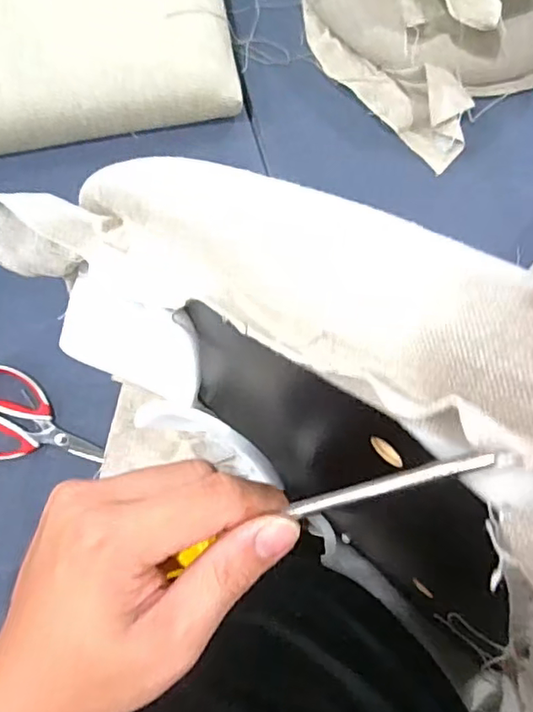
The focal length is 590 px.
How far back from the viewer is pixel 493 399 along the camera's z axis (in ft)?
0.590

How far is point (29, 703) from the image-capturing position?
0.739ft

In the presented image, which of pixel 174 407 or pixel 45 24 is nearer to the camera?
pixel 174 407

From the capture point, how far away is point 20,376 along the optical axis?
647 mm

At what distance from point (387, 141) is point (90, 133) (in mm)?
351

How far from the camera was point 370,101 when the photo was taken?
2.347ft

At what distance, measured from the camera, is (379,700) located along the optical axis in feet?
1.064

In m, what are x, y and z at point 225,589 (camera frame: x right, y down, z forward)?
(-0.016, 0.089, 0.224)

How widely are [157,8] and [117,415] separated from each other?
442 mm

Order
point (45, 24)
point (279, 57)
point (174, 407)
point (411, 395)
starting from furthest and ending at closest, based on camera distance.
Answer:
point (279, 57), point (45, 24), point (174, 407), point (411, 395)

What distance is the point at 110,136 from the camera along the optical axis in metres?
0.679

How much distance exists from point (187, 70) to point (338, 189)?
0.223m

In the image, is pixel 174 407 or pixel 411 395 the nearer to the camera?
pixel 411 395

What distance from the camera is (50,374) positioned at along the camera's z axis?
2.115 feet

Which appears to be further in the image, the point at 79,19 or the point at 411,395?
the point at 79,19

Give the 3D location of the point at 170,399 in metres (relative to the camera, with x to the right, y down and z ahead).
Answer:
(-0.087, 0.039, 0.524)

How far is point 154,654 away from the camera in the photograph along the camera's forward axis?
0.217 m

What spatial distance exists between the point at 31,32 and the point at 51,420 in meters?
0.405

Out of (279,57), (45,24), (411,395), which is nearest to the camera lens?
(411,395)

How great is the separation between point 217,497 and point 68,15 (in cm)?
58.4

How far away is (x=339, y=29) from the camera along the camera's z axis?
71.4 cm

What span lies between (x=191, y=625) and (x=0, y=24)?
622 mm

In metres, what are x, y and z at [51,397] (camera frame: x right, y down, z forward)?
(-0.240, 0.046, 0.646)
